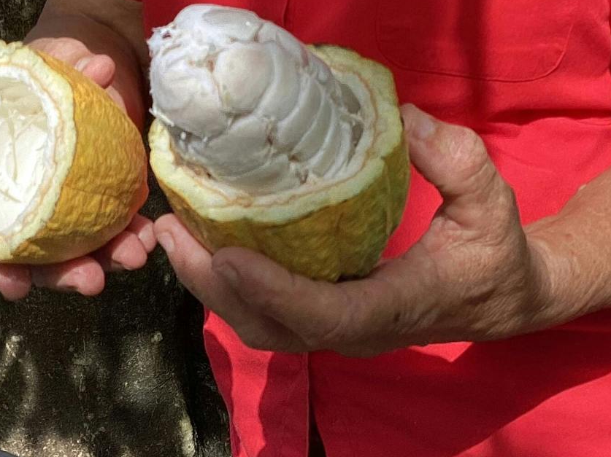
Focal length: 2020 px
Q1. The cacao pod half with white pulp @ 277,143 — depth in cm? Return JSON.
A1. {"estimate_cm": 82.4}

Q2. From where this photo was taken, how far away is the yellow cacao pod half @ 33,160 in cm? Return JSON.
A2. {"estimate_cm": 93.9}

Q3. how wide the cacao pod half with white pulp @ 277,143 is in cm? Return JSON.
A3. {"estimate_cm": 10.0}

